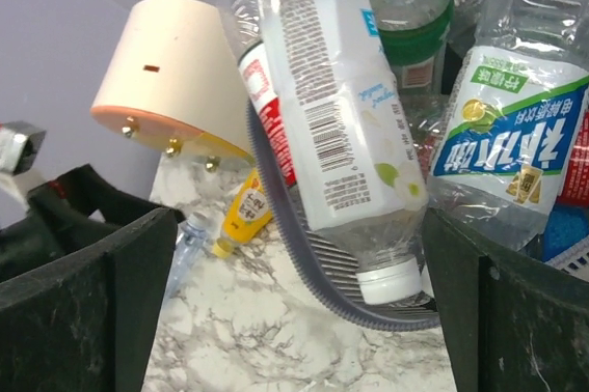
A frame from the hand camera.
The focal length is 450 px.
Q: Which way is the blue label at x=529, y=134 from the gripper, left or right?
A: right
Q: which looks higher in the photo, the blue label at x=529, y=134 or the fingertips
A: The blue label at x=529, y=134
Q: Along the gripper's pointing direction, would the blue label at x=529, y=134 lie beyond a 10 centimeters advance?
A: No
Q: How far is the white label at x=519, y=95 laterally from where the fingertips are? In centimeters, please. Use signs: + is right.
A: 10.5
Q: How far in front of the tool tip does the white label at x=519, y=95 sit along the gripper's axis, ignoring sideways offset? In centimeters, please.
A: 7.8
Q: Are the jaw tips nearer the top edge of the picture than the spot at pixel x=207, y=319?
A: Yes
